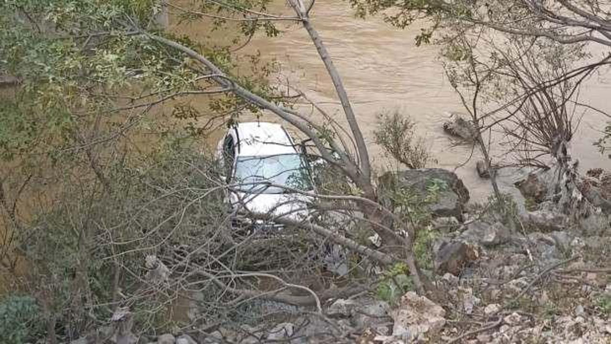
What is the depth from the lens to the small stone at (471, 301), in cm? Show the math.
Opposite edges: (471, 288), (469, 314)
Actual span parallel to the image plane ≈ 22.7 cm
Span in the image = √((471 - 469)² + (314 - 288)²) = 26 px
Focal length ≈ 1600 px
Depth = focal length × actual span / span in the image = 1600 × 22.7 / 26 = 1396.9 cm
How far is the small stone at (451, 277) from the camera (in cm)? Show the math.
Opposite edges: (443, 275), (458, 282)
Actual span parallel to the image plane ≈ 16.8 cm
Span in the image = √((458 - 443)² + (282 - 275)²) = 17 px
Depth = focal length × actual span / span in the image = 1600 × 16.8 / 17 = 1581.2 cm
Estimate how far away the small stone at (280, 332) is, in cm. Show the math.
Opposite edges: (268, 334), (294, 329)
Actual span parallel to the image plane ≈ 27.0 cm
Span in the image = √((294 - 268)² + (334 - 329)²) = 26 px
Depth = focal length × actual span / span in the image = 1600 × 27.0 / 26 = 1661.5 cm
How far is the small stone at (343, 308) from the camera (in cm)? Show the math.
Opposite edges: (328, 306), (354, 308)
Actual span parallel to the image plane ≈ 25.6 cm
Span in the image = √((354 - 328)² + (308 - 306)²) = 26 px
Depth = focal length × actual span / span in the image = 1600 × 25.6 / 26 = 1575.4 cm
